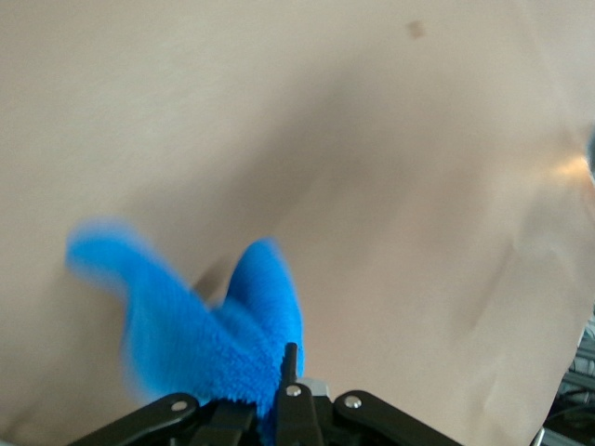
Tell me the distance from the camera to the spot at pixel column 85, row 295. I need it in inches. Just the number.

12.2

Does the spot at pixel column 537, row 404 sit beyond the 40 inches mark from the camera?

No.

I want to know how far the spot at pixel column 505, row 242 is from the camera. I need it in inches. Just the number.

24.9

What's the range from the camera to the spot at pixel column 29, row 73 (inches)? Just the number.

11.5

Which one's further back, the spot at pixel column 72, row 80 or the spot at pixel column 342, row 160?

spot at pixel column 342, row 160

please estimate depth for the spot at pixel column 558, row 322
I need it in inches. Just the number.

28.7

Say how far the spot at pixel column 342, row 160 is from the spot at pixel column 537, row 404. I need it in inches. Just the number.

24.9

